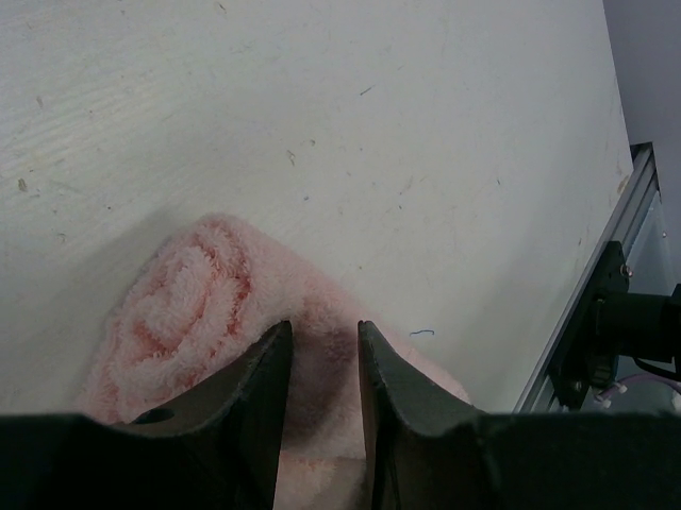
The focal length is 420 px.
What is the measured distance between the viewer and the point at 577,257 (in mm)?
415

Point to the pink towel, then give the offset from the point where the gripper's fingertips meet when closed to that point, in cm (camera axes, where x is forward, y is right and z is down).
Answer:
[186,308], offset (-1.7, -4.3, -0.8)

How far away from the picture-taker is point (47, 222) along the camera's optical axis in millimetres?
130

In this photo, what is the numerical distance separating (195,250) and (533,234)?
0.984 ft

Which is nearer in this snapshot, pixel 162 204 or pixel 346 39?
pixel 162 204

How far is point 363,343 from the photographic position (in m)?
0.120

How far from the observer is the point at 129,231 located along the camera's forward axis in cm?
14.6

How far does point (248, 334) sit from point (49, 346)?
0.064m

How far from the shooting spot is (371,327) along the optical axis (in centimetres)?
13.4

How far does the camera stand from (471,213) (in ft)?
0.945

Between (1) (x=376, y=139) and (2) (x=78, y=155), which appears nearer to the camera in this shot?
(2) (x=78, y=155)

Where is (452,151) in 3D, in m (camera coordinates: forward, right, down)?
(0.272, 0.069, -0.070)

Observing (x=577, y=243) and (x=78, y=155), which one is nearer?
(x=78, y=155)

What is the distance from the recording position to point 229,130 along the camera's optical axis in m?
0.170

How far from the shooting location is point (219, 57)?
0.546 ft

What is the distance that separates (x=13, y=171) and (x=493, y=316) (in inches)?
11.39

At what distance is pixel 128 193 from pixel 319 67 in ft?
0.357

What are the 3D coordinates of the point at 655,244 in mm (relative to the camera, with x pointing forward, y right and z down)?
(593, 446, -20)
